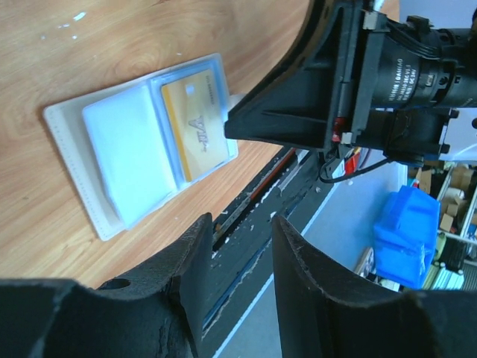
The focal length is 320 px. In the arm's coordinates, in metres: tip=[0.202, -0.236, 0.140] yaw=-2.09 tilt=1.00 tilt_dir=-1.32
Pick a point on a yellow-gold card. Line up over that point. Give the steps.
Yellow-gold card: at (189, 95)
Spot straight below the gripper: (116, 175)
Gap right in the picture: about 0.071 m
Gap up in the picture: about 0.055 m
Picture right, in the arm's axes = (cos(yaw), sin(yaw)) = (cos(-2.09), sin(-2.09)) = (-0.496, -0.868)
Picture up, in the arm's axes = (-sin(yaw), cos(yaw)) = (0.868, -0.496)
Move = gap right * picture right + gap up * picture up = 0.071 * (-0.496, -0.868) + 0.055 * (0.868, -0.496) = (0.013, -0.089) m
New position = tip + move = (0.202, -0.236) + (0.013, -0.089) = (0.215, -0.325) m
Length of the move = sqrt(0.013^2 + (-0.089)^2) = 0.090 m
Already lined up (within 0.02 m)? 0.090 >= 0.02, so no
